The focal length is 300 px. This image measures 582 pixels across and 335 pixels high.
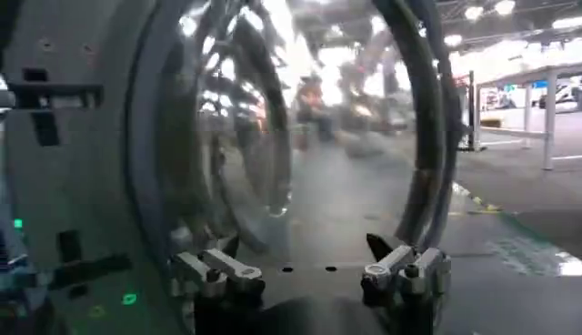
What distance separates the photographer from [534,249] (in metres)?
1.28

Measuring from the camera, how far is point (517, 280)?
1059 mm

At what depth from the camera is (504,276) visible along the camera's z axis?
1.09 metres

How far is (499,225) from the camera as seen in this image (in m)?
1.59

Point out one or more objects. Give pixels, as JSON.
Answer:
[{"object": "dryer door", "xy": [274, 137]}]

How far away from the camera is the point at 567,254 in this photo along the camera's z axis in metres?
1.22

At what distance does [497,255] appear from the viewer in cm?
126.1
